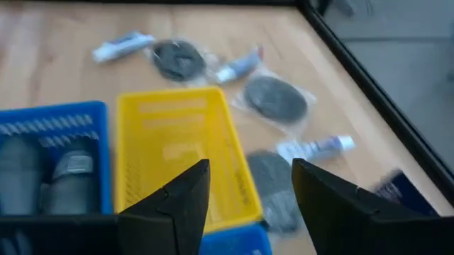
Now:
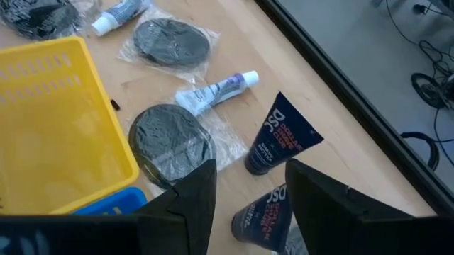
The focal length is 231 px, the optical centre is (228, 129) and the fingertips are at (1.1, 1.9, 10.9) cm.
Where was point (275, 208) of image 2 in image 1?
out of view
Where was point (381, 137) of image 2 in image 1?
out of view
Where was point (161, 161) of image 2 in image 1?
[264, 203]
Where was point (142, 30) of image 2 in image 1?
[255, 85]
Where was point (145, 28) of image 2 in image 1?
[257, 84]
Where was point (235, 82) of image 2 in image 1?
[333, 144]
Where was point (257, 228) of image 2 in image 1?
out of view
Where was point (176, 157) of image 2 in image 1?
[277, 202]
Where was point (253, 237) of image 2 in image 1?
out of view
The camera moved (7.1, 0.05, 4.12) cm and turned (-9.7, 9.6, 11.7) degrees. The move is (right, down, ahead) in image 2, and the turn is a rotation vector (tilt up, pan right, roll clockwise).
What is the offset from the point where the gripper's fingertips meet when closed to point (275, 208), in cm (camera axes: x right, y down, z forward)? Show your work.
Same point in image 1: out of view, so can't triangulate
Depth ≈ 14.7 cm
Right of the camera = (x − centre x) × depth / focal length = (275 − 228) × 14.7 / 231 = 3.0 cm
Down from the camera = (y − centre y) × depth / focal length = (208 − 129) × 14.7 / 231 = 5.0 cm
From the fingertips = (right, down, depth) − fingertips = (3.0, 5.0, 14.7) − (1.1, 1.9, 10.9) = (1.9, 3.1, 3.8) cm
Would closing now pinch that exact spot? no
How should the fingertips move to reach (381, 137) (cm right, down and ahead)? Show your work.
Same point in image 1: out of view, so can't triangulate
Depth ≈ 28.9 cm
Right of the camera ≈ 19.5 cm
Down from the camera ≈ 1.0 cm
From the fingertips = (right, down, depth) − fingertips = (19.5, 1.0, 28.9) − (1.1, 1.9, 10.9) = (18.4, -0.9, 18.0) cm
Would closing now pinch that exact spot? no
